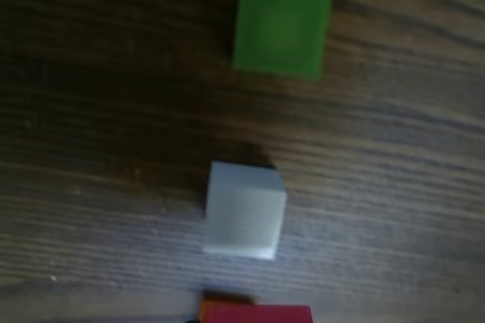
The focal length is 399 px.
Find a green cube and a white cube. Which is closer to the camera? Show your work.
Green cube: at (285, 24), depth ≈ 11.5 cm
White cube: at (245, 209), depth ≈ 13.5 cm
Comparison: 11.5 < 13.5
Closer to the camera: green cube
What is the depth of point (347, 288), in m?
0.176
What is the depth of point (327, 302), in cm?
17.8
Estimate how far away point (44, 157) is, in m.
0.148
